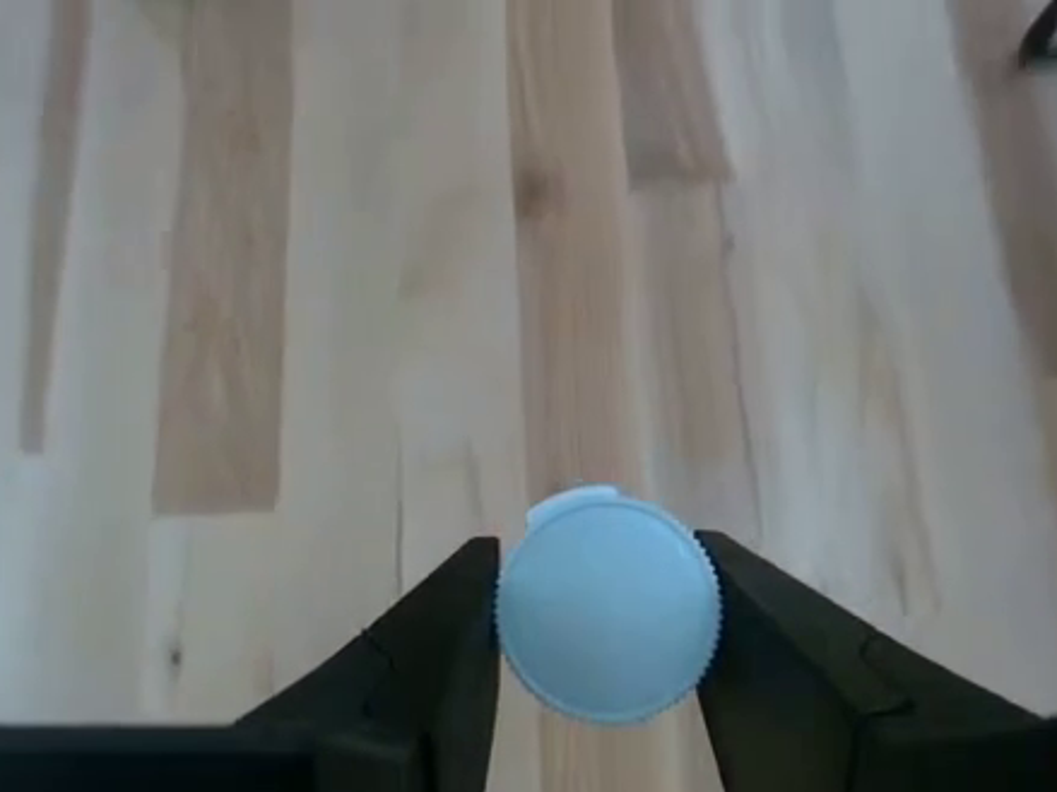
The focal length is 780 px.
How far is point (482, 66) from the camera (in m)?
0.312
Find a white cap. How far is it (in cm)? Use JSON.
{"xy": [610, 586], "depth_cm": 9.0}
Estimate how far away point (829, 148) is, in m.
0.293
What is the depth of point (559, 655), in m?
0.090
